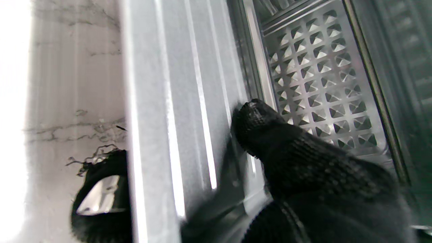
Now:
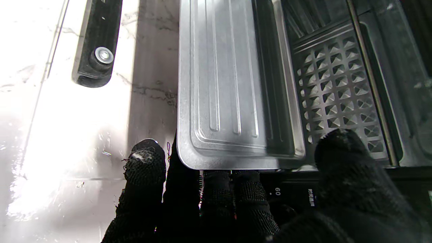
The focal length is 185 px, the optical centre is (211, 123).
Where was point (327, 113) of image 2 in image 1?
[311, 105]
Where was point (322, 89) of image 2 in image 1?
[303, 76]
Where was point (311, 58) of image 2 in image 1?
[288, 39]
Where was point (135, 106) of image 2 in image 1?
[37, 165]
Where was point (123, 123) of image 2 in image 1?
[16, 202]
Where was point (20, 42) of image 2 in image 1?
out of view
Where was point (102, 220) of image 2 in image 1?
out of view
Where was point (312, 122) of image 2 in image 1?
[294, 115]
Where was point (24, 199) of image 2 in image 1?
out of view
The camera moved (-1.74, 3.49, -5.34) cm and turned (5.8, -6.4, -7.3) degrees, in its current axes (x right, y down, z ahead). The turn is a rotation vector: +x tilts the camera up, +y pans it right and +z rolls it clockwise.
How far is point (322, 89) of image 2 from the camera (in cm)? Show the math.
In image 1: (303, 76)
Lens distortion: small
Corrected for the turn = (303, 76) rotated by (-5.8, 6.4, 7.3) degrees = (333, 107)
Disparity in y = 107 - 89 = 18 px
Pixels from centre = 107 - 123 = -16 px
Depth = (focal length * move down - pixels from centre * move ahead) / disparity = (185 * 3.49 - (-16) * (-5.34)) / 18 = (645.65 - 85.44) / 18 = 560.21 / 18 = 31.1 cm
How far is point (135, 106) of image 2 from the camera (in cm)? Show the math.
In image 1: (37, 165)
Lens distortion: small
Corrected for the turn = (37, 165) rotated by (-5.8, 6.4, 7.3) degrees = (65, 160)
Disparity in x = 65 - 135 = -70 px
Pixels from centre = 65 - 211 = -146 px
Depth = (focal length * move right - pixels from centre * move ahead) / disparity = (185 * (-1.74) - (-146) * (-5.34)) / (-70) = (-321.9 - 779.64) / (-70) = -1101.54 / (-70) = 15.7 cm
